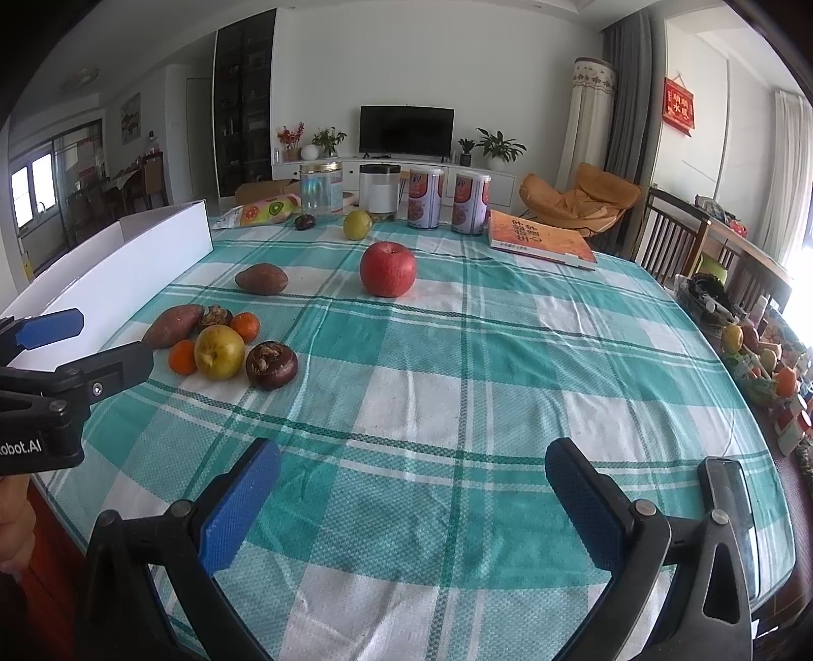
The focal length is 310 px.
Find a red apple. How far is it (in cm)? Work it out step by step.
Position in the image: (387, 269)
Endpoints: (359, 269), (416, 269)
Span in the image = 416 − 359 = 57 px
Real span ≈ 6.4 cm
Depth = focal length × real span / span in the image = 310 × 6.4 / 57 = 34.8 cm
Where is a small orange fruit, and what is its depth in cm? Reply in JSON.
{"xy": [182, 354], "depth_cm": 23.4}
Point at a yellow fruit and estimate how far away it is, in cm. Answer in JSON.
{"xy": [356, 221], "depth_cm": 47.9}
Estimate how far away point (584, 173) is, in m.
1.860
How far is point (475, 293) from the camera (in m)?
0.381
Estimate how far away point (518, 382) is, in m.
0.269
